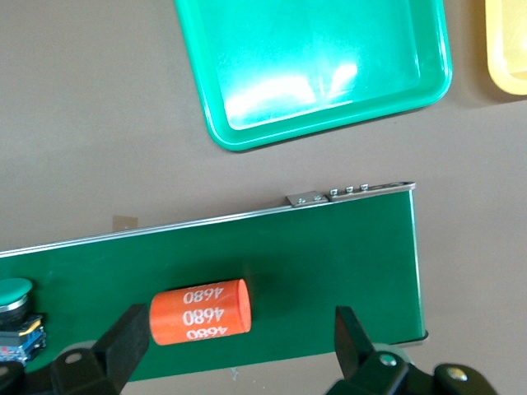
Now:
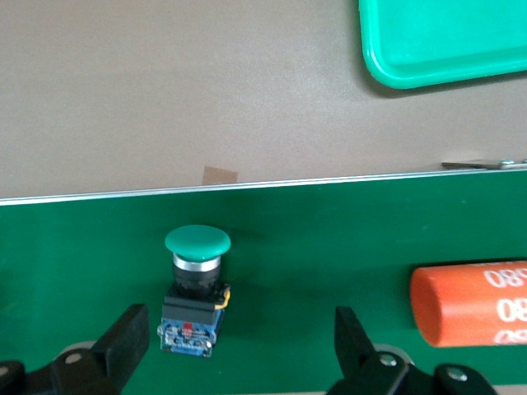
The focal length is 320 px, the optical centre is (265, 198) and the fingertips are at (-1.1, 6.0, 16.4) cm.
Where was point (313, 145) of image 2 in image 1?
[188, 192]
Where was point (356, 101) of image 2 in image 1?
[215, 158]
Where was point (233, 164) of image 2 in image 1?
[133, 212]
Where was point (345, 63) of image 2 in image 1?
[202, 131]
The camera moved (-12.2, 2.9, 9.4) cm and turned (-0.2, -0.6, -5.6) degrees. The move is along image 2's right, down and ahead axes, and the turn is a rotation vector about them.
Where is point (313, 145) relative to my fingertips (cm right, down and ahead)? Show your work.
In image 1: (188, 192)
Lens distortion: small
Corrected for the turn = (188, 192) rotated by (0.2, 0.6, 5.6) degrees = (193, 184)
Shift in x = 193 - 313 = -120 px
Pixels from centre = 193 - 265 = -72 px
Depth = (focal length * move right - pixels from centre * move ahead) / shift = (320 * (-12.2) - (-72) * 9.4) / (-120) = (-3904 - (-676.8)) / (-120) = -3227.2 / (-120) = 26.9 cm
Right of the camera = (x - centre x) * depth / focal length = (313 - 265) * 26.9 / 320 = 4.0 cm
Down from the camera = (y - centre y) * depth / focal length = (145 - 198) * 26.9 / 320 = -4.5 cm
Offset = (right, down, depth) - fingertips = (4.0, -4.5, 26.9) - (-1.1, 6.0, 16.4) = (5.1, -10.5, 10.5) cm
Between the fingers? no
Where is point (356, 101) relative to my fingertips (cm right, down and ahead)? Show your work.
In image 1: (215, 158)
Lens distortion: small
Corrected for the turn = (215, 158) rotated by (0.2, 0.6, 5.6) degrees = (223, 152)
Shift in x = 223 - 356 = -133 px
Pixels from centre = 223 - 265 = -42 px
Depth = (focal length * move right - pixels from centre * move ahead) / shift = (320 * (-12.2) - (-42) * 9.4) / (-133) = (-3904 - (-394.8)) / (-133) = -3509.2 / (-133) = 26.4 cm
Right of the camera: about 7.6 cm
Down from the camera: about -8.1 cm
Offset = (right, down, depth) - fingertips = (7.6, -8.1, 26.4) - (-1.1, 6.0, 16.4) = (8.7, -14.1, 10.0) cm
Between the fingers? no
